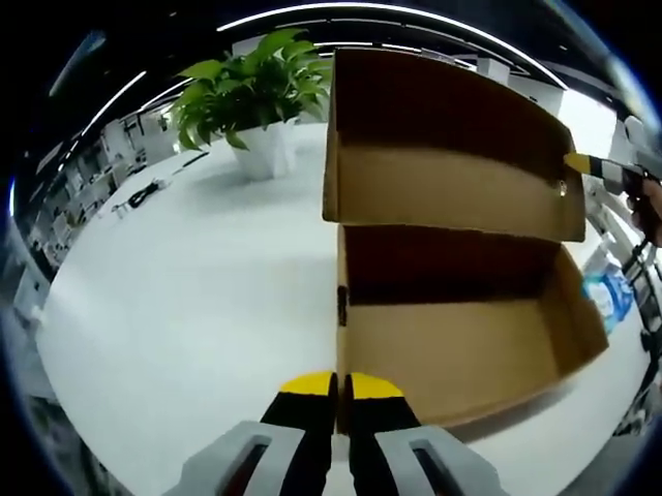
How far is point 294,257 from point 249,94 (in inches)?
12.34

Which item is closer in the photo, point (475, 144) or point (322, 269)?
point (475, 144)

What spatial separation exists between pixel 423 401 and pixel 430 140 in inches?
9.21

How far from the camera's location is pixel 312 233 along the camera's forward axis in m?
0.313

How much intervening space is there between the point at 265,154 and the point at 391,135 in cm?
32.4

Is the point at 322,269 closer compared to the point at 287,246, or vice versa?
the point at 322,269

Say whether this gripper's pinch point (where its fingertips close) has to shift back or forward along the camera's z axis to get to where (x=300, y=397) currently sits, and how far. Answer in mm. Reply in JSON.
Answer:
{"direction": "back", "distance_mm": 46}

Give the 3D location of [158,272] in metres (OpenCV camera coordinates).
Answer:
(-0.304, 0.000, 0.270)

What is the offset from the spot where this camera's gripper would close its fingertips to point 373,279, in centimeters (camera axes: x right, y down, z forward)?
(3.3, -4.3, 8.4)

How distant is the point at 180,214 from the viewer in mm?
374

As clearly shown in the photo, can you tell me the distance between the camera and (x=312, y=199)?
0.370 metres

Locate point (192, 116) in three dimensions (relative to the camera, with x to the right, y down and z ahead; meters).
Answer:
(-0.290, -0.304, 0.269)

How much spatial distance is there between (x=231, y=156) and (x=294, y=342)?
2.152ft

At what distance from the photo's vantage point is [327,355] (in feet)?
0.656

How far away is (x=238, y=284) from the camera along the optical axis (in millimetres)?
255

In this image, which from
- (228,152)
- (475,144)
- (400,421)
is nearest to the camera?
(400,421)

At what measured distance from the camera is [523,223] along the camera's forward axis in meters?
0.177

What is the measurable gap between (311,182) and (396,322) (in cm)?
33.0

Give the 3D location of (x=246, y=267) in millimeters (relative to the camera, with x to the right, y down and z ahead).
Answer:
(-127, -6, 273)

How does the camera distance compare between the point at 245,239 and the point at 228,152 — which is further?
the point at 228,152

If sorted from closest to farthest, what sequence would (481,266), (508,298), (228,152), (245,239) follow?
1. (481,266)
2. (508,298)
3. (245,239)
4. (228,152)

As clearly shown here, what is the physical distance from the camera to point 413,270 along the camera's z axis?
0.201 meters

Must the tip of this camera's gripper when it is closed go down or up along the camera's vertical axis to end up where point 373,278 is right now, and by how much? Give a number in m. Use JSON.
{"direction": "up", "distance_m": 0.044}

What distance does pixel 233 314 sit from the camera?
8.98 inches

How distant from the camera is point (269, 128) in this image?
0.332 m

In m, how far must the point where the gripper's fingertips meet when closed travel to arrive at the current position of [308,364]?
0.085

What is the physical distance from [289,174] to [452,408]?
501mm
